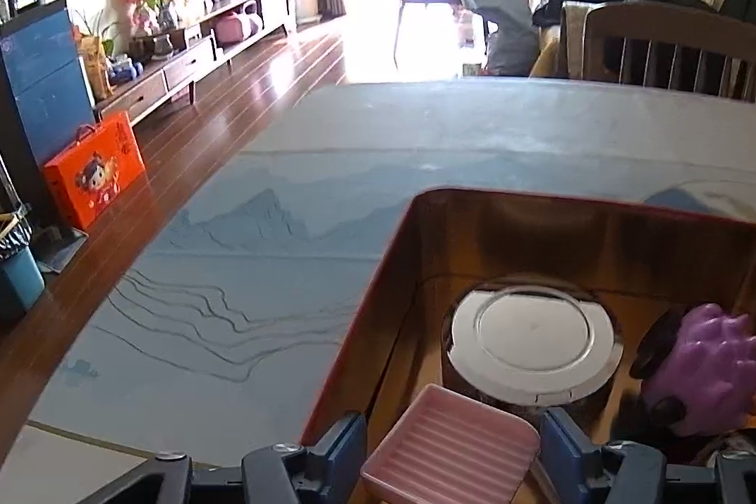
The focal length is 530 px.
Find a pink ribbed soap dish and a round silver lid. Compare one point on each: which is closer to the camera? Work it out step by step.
Pink ribbed soap dish: at (449, 464), depth ≈ 15.0 cm
Round silver lid: at (534, 337), depth ≈ 21.4 cm
Compare the depths: 15.0 < 21.4
Answer: pink ribbed soap dish
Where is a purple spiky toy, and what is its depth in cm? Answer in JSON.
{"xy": [717, 369], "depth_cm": 17.5}
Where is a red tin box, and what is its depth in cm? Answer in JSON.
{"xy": [601, 210], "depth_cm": 23.6}
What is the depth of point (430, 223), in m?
0.250
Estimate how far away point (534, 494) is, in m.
0.192
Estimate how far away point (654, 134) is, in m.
0.442
